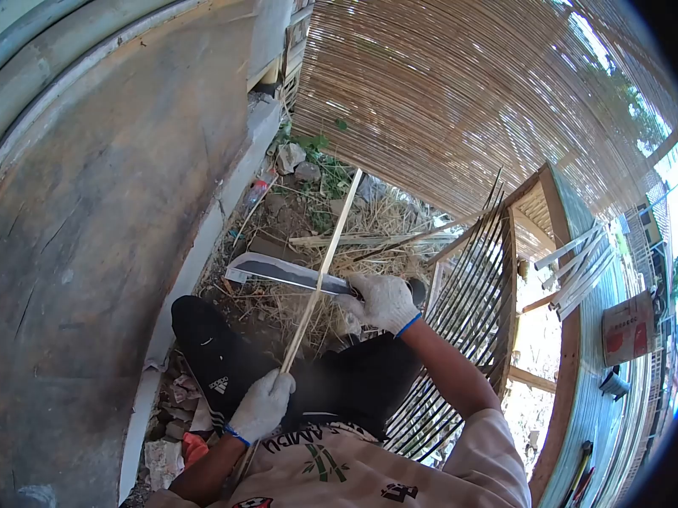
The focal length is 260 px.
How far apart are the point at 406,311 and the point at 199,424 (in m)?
0.776

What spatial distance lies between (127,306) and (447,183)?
138.0 centimetres

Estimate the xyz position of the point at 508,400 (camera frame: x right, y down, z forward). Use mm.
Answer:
(1046, 867, 1134)

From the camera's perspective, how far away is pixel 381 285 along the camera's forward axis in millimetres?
452

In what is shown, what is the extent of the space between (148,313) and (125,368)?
0.165 meters

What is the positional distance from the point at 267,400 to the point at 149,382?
0.566 metres

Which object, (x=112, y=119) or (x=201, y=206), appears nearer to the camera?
(x=112, y=119)

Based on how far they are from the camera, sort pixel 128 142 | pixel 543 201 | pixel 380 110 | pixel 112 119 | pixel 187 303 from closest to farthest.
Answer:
pixel 112 119
pixel 128 142
pixel 187 303
pixel 543 201
pixel 380 110

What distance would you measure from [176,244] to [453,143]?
1.122 metres

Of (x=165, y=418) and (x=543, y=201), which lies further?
(x=543, y=201)

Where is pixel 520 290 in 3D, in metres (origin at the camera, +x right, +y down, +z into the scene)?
(1.183, 0.236, 1.375)

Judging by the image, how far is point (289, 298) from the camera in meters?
0.987

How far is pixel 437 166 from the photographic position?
1.146 metres

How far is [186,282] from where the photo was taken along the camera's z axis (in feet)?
2.470

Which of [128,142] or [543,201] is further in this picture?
[543,201]

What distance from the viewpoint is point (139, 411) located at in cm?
49.6

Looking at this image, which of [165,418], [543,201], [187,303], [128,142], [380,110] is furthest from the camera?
[380,110]

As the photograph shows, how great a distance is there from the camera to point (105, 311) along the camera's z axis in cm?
33.6

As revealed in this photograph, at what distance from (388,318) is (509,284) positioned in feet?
1.570

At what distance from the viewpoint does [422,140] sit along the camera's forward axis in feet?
3.452

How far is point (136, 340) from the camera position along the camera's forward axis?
18.73 inches

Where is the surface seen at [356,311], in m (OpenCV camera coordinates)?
(0.032, 0.103, 0.461)

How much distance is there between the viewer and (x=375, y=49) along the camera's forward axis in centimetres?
77.2
